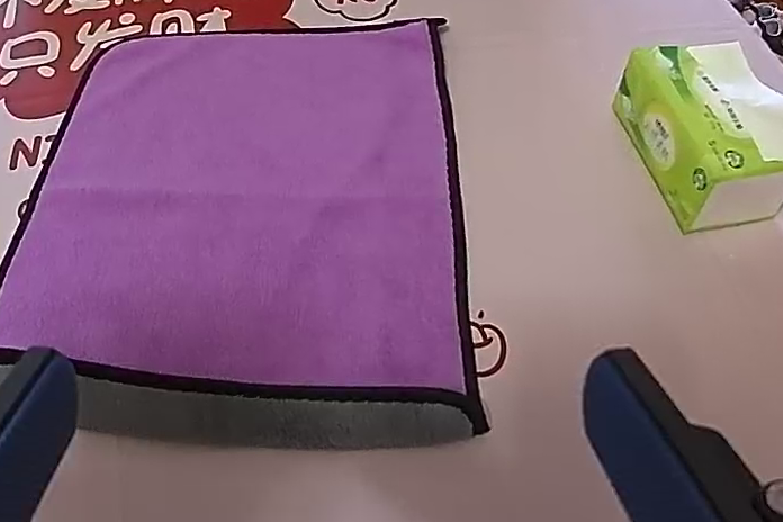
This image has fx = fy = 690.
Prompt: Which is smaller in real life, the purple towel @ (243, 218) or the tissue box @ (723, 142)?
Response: The tissue box

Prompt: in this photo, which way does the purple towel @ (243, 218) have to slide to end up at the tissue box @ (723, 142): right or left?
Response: Right

